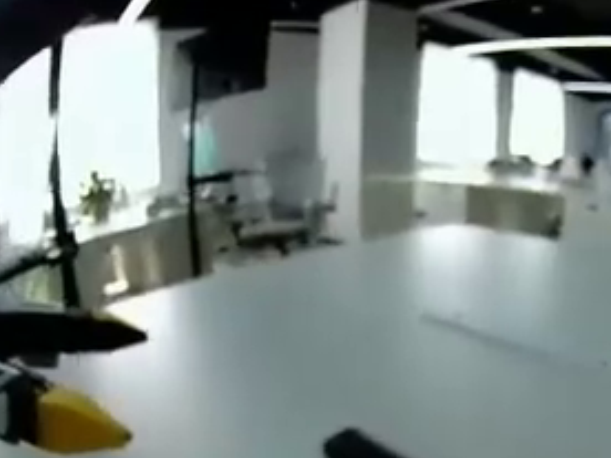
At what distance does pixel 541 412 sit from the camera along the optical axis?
326 mm

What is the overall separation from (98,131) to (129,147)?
293 millimetres

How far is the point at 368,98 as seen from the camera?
3.902m

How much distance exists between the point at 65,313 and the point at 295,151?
4070 millimetres

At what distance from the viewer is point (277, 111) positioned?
4206mm

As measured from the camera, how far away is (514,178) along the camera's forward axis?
11.291 feet

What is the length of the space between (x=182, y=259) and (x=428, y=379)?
2068 millimetres

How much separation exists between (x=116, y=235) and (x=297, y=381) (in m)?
2.036

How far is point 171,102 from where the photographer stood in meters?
2.159

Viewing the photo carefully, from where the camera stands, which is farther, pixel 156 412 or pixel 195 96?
pixel 195 96

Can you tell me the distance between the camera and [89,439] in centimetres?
21.4

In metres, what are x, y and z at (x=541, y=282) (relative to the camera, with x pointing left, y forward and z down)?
(-0.376, 0.684, 0.076)

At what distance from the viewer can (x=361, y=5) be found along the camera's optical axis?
3.826 m

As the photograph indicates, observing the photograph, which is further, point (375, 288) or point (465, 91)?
point (465, 91)

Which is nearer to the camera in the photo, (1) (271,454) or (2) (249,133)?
(1) (271,454)

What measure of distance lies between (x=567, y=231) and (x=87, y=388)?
274.4cm

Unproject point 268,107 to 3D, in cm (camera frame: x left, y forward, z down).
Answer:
(38.1, 415.9, -109.9)

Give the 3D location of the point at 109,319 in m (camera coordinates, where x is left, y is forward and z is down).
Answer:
(0.131, 0.288, 0.048)

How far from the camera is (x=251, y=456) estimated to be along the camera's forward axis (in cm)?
31.9

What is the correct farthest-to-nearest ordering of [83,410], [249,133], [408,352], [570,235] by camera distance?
[249,133] > [570,235] > [408,352] > [83,410]

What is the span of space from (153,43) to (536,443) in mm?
4020

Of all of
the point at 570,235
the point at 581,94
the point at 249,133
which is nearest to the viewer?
the point at 570,235

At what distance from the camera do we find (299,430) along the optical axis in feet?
1.139
